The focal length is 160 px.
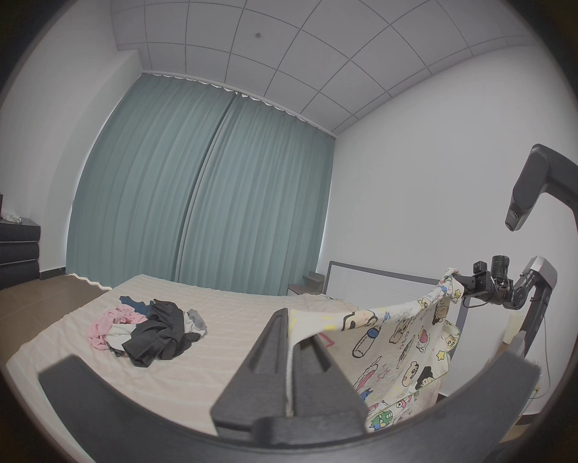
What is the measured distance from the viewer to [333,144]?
93.66 inches

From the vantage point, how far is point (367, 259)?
142.9cm

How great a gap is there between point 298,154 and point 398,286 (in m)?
2.000

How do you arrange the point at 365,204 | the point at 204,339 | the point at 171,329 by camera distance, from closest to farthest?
the point at 171,329
the point at 204,339
the point at 365,204

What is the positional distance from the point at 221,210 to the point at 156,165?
93.4 cm

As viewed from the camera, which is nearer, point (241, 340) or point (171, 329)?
point (171, 329)

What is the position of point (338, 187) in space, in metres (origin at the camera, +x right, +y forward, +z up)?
(0.708, 2.098, 0.612)

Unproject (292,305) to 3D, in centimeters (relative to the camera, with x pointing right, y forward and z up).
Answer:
(4.0, 131.1, -66.0)

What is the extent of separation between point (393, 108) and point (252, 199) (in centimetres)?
206.8

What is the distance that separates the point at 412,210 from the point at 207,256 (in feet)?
6.685

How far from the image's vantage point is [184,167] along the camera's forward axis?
146.0 centimetres

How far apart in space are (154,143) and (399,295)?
287.4cm

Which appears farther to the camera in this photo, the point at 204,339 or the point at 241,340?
the point at 241,340

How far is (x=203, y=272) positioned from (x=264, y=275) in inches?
27.74

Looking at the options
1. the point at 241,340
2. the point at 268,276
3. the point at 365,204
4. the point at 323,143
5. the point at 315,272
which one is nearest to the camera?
the point at 241,340

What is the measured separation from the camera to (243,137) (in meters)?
1.760

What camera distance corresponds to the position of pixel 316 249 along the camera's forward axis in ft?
7.098

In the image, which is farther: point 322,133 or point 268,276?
point 322,133

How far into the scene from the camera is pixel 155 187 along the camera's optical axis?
4.369ft

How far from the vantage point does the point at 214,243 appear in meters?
1.609

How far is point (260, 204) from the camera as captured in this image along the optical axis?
1837 millimetres

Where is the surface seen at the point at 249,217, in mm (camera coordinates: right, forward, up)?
(-452, 1779, 162)

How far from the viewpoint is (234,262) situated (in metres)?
1.698
